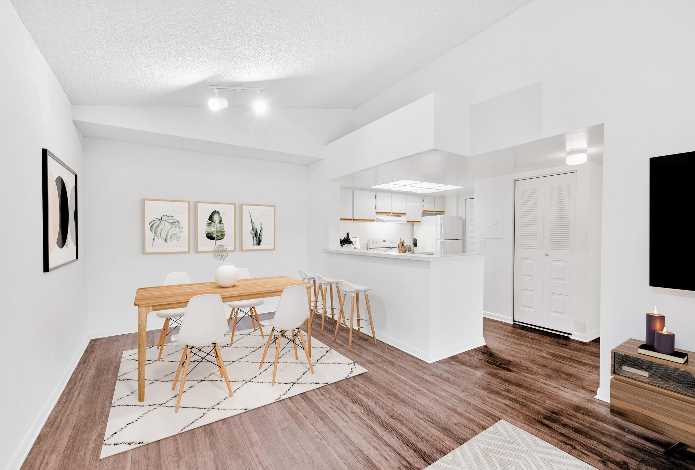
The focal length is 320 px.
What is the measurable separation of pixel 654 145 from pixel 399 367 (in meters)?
2.75

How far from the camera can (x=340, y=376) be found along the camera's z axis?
9.71 feet

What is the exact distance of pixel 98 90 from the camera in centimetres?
316

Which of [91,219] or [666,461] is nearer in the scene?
[666,461]

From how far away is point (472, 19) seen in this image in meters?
3.15

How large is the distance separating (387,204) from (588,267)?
3714 mm

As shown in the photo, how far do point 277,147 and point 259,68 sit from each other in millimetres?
1616

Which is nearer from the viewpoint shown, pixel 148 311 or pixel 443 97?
pixel 148 311

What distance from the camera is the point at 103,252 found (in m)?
4.12

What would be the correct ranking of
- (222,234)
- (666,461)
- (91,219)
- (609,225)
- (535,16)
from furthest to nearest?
(222,234) > (91,219) > (535,16) > (609,225) > (666,461)

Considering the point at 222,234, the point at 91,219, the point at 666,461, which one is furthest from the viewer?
the point at 222,234

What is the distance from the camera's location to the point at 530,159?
12.1 ft

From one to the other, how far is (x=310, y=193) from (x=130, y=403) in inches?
155

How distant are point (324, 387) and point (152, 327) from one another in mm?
3047

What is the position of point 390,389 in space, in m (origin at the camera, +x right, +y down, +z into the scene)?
(0.37, 1.34, 2.75)

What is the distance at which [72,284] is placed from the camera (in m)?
3.21

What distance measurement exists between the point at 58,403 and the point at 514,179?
572cm

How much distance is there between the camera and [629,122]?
7.72 ft

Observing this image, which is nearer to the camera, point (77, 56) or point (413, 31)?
point (77, 56)

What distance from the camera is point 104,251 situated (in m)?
4.12

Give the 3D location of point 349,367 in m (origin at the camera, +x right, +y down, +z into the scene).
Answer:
(0.02, 1.33, 3.17)

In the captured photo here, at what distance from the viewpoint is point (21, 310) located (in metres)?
1.93

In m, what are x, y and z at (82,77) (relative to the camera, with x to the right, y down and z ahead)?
(-2.39, -1.42, 2.85)
